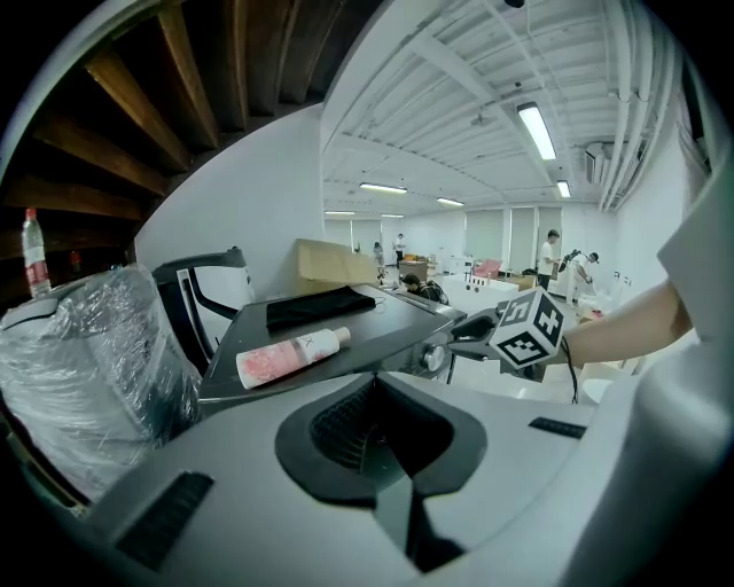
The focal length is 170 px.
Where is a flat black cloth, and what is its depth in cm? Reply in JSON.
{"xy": [320, 307], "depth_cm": 54.7}
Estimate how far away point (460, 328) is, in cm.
32.8
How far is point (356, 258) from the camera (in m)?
1.231
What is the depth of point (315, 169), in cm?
139.2
